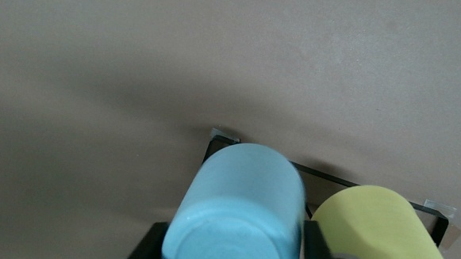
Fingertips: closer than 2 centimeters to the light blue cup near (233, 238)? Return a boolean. False
